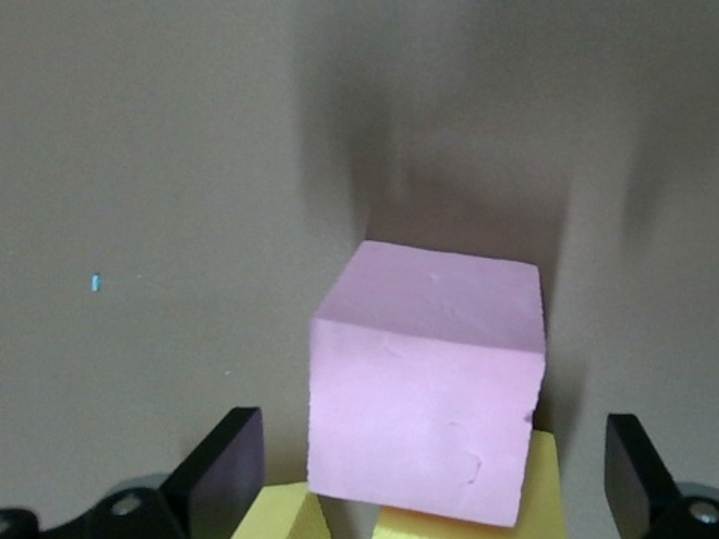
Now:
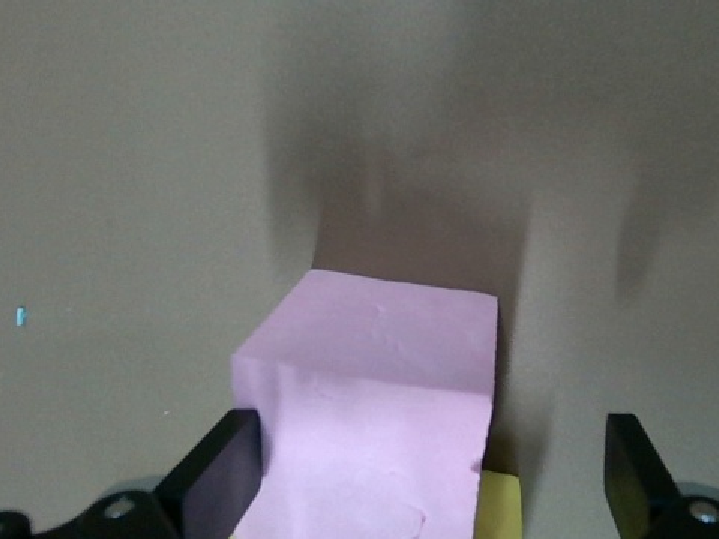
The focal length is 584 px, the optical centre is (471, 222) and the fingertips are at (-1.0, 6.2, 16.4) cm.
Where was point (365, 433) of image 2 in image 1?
[429, 387]
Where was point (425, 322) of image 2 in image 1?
[475, 288]
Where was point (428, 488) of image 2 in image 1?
[484, 436]
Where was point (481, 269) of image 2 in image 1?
[522, 241]
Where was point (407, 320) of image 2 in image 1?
[459, 287]
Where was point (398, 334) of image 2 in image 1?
[453, 299]
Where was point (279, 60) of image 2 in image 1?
[311, 41]
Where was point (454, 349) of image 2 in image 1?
[505, 312]
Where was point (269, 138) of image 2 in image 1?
[310, 117]
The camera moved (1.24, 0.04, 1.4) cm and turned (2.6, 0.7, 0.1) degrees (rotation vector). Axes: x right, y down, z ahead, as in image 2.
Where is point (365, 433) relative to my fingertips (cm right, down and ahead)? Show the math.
In image 1: (429, 387)
Lens distortion: small
Corrected for the turn = (429, 387) rotated by (-2.6, -0.7, -0.1) degrees = (421, 416)
Shift in x = 421 − 365 = 56 px
Pixels from centre = 421 − 471 = -50 px
Depth = (focal length × move right − pixels from centre × move ahead) / shift = (584 × 1.24 − (-50) × 1.4) / 56 = (724.16 − (-70)) / 56 = 794.16 / 56 = 14.2 cm
Right of the camera = (x − centre x) × depth / focal length = (365 − 471) × 14.2 / 584 = -2.6 cm
Down from the camera = (y − centre y) × depth / focal length = (433 − 222) × 14.2 / 584 = 5.1 cm
Offset = (right, down, depth) − fingertips = (-2.6, 5.1, 14.2) − (-1.0, 6.2, 16.4) = (-1.6, -1.1, -2.2) cm
Between the fingers? maybe
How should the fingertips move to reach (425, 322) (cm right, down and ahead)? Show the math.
In image 1: (475, 288)
Lens distortion: small
Corrected for the turn = (475, 288) rotated by (-2.6, -0.7, -0.1) degrees = (468, 315)
Shift in x = 468 − 425 = 43 px
Pixels from centre = 468 − 471 = -3 px
Depth = (focal length × move right − pixels from centre × move ahead) / shift = (584 × 1.24 − (-3) × 1.4) / 43 = (724.16 − (-4.2)) / 43 = 728.36 / 43 = 16.9 cm
Right of the camera = (x − centre x) × depth / focal length = (425 − 471) × 16.9 / 584 = -1.3 cm
Down from the camera = (y − centre y) × depth / focal length = (322 − 222) × 16.9 / 584 = 2.9 cm
Offset = (right, down, depth) − fingertips = (-1.3, 2.9, 16.9) − (-1.0, 6.2, 16.4) = (-0.3, -3.3, 0.5) cm
Between the fingers? no
